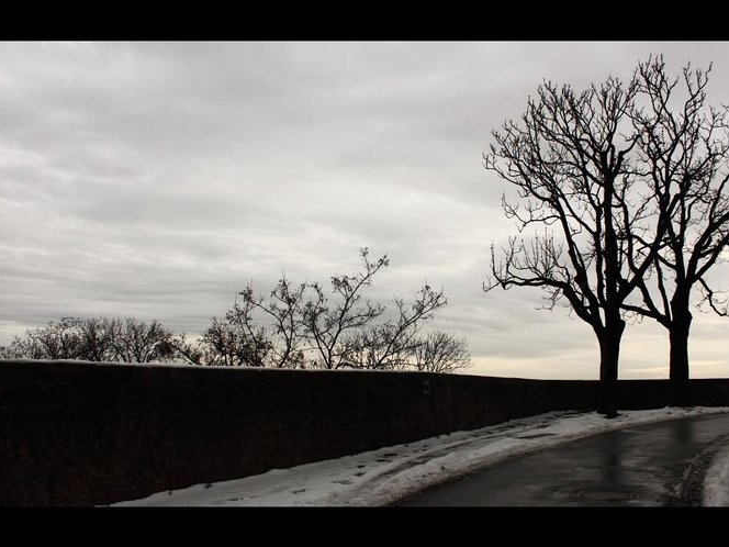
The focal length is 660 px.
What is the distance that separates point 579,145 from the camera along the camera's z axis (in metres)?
25.5

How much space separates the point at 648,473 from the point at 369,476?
13.8 ft

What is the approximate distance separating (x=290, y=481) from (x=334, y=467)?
1.43 metres

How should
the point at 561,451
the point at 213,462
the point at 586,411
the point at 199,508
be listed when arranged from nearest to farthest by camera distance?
the point at 199,508 → the point at 213,462 → the point at 561,451 → the point at 586,411

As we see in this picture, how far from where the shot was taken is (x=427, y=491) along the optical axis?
9.03 metres

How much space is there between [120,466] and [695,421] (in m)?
16.7

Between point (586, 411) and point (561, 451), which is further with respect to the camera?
point (586, 411)

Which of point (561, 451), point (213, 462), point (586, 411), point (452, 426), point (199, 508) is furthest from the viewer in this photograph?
point (586, 411)

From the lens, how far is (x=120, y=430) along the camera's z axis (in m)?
8.47

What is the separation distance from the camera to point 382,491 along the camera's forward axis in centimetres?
902

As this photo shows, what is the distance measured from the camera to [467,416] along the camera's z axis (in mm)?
17239

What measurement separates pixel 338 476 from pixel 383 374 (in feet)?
12.5

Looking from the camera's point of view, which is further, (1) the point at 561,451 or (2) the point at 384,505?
(1) the point at 561,451

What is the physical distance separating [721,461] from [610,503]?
387 cm

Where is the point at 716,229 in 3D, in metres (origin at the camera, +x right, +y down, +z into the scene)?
(15.10, -1.91, 28.24)

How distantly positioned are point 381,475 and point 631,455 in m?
4.86

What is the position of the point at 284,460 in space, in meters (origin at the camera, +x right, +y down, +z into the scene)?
(-1.33, 3.12, 11.09)

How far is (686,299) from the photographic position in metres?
28.3

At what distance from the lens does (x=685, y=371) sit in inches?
1073

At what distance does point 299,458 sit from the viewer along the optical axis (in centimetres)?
1140

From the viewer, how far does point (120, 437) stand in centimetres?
845

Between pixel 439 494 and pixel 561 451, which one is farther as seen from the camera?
pixel 561 451

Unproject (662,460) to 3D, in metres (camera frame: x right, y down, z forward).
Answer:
(5.04, 3.17, 11.14)
